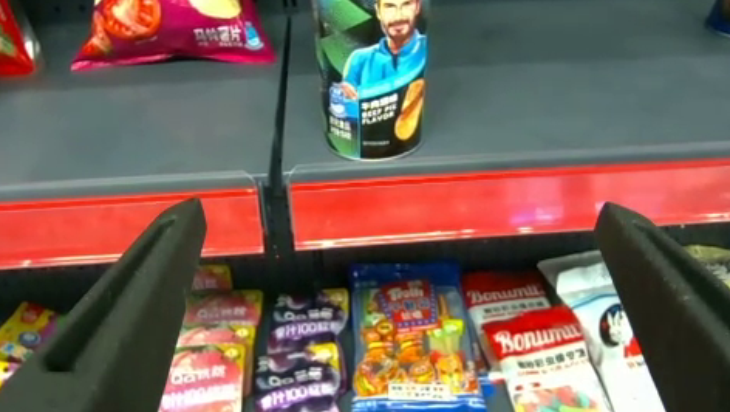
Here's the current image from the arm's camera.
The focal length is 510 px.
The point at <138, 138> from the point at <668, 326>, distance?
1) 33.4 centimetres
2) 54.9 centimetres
1
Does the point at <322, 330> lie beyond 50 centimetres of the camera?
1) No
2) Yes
2
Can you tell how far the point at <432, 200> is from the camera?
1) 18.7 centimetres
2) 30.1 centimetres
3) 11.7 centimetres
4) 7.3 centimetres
2
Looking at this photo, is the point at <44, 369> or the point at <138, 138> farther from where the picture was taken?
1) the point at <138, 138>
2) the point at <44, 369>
1
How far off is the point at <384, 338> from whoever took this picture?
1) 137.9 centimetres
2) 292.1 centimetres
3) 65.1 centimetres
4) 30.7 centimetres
3
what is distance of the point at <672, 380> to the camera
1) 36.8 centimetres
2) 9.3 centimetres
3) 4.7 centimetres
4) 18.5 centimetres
2
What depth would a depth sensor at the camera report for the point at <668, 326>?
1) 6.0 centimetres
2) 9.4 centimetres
2
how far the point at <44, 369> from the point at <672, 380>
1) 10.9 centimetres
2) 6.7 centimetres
1
